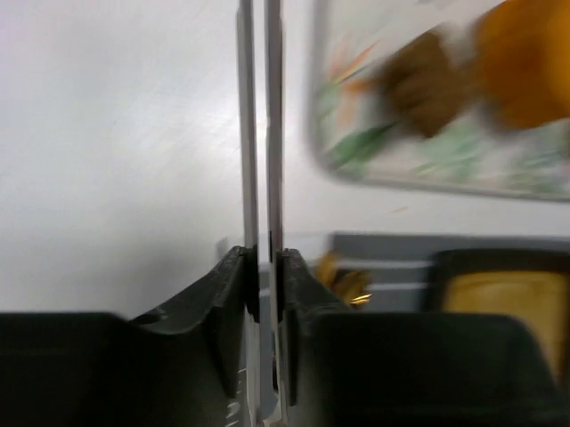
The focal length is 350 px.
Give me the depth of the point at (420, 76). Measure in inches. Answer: 10.7 inches.
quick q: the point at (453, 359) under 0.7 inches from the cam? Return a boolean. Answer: False
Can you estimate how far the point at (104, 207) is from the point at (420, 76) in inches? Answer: 10.2 inches
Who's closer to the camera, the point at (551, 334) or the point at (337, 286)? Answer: The point at (337, 286) is nearer.
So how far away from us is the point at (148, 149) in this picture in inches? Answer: 10.1 inches.
